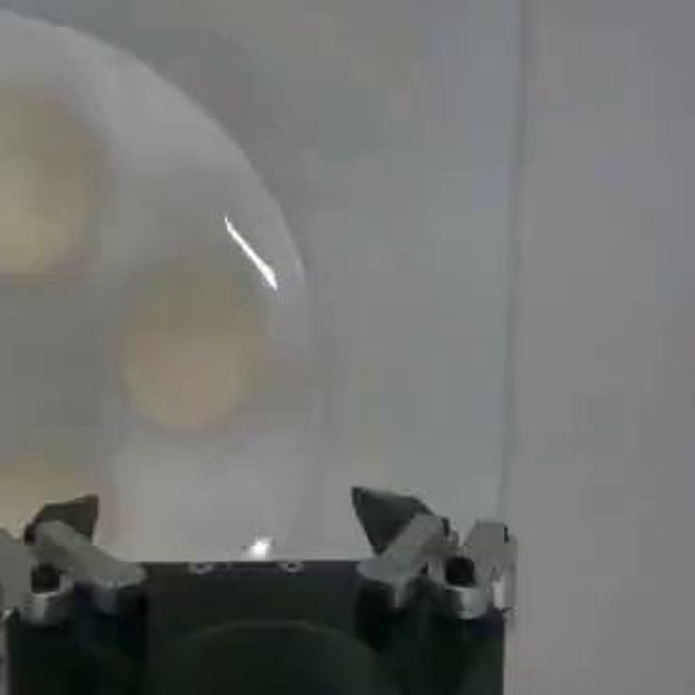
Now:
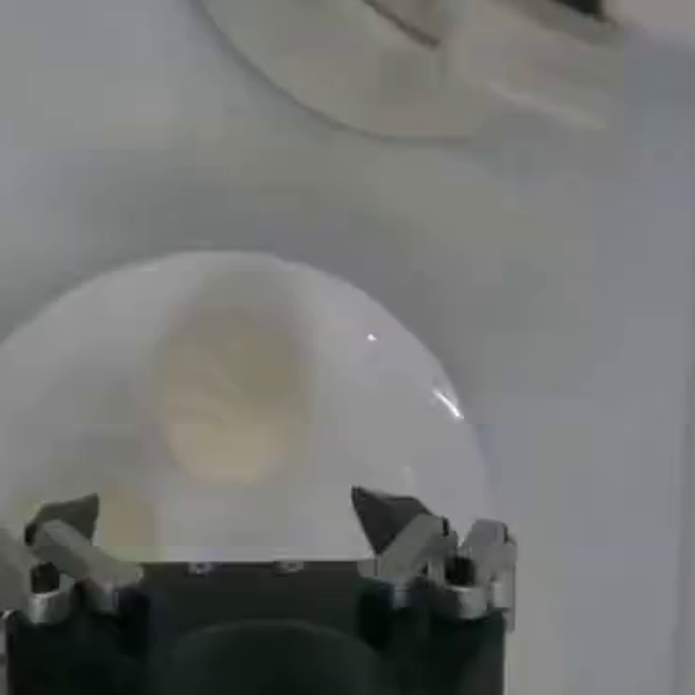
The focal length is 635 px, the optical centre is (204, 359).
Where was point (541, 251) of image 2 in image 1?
[361, 65]
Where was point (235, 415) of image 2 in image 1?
[26, 205]
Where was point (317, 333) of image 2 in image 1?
[115, 118]
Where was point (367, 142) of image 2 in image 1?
out of view
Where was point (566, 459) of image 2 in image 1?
[392, 277]
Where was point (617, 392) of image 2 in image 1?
[441, 214]
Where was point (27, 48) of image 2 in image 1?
out of view
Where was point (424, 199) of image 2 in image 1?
out of view
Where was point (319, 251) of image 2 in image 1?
[119, 38]
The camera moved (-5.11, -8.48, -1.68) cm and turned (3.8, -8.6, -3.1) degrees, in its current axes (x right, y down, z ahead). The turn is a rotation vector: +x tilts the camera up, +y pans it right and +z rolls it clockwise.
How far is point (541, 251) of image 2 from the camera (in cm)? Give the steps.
In image 1: (361, 65)
Lens distortion: small
With the camera's turn undone = (361, 65) rotated by (-3.8, 8.6, 3.1) degrees = (476, 113)
Shift in y = 113 - 251 = -138 px
Pixels from centre = 113 - 359 = -246 px
Depth = (focal length * move down - pixels from centre * move ahead) / shift = (635 * (-8.48) - (-246) * (-1.68)) / (-138) = (-5384.8 - 413.28) / (-138) = -5798.08 / (-138) = 42.0 cm
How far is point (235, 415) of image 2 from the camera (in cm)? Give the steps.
In image 1: (26, 205)
Lens distortion: small
With the camera's turn undone = (26, 205) rotated by (-3.8, 8.6, 3.1) degrees = (134, 246)
Shift in y = 246 - 415 = -169 px
Pixels from centre = 246 - 359 = -113 px
Depth = (focal length * move down - pixels from centre * move ahead) / shift = (635 * (-8.48) - (-113) * (-1.68)) / (-169) = (-5384.8 - 189.84) / (-169) = -5574.64 / (-169) = 33.0 cm
